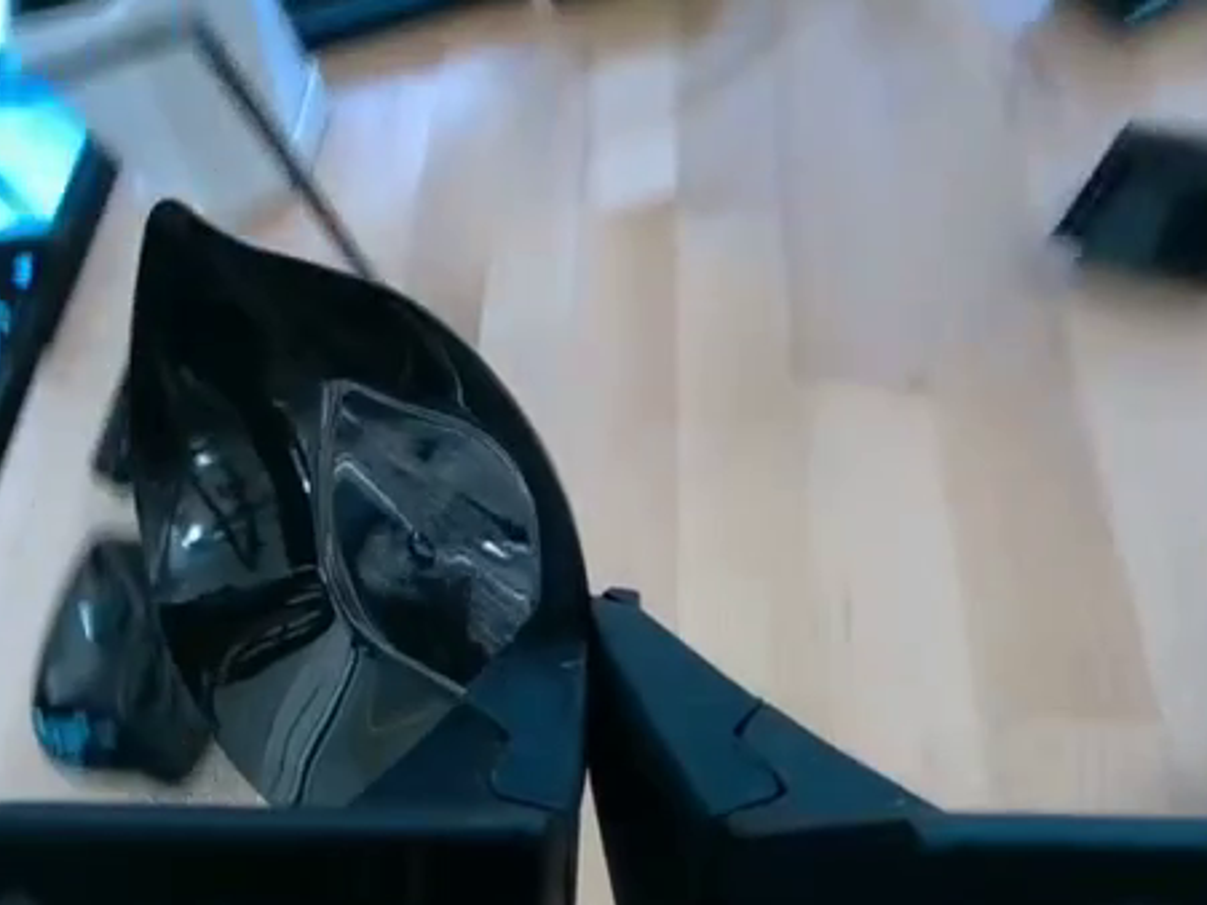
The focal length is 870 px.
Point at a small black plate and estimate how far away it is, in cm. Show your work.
Position in the image: (1186, 202)
Edges: (1172, 278), (1198, 138)
Size in pixels = √((1198 - 1172)² + (278 - 138)²) = 142 px
Physical size ≈ 5.1 cm
Depth = focal length × physical size / size in pixels = 870 × 5.1 / 142 = 31.2 cm
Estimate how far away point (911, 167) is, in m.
0.369
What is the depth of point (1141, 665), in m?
0.259
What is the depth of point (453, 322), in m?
0.414
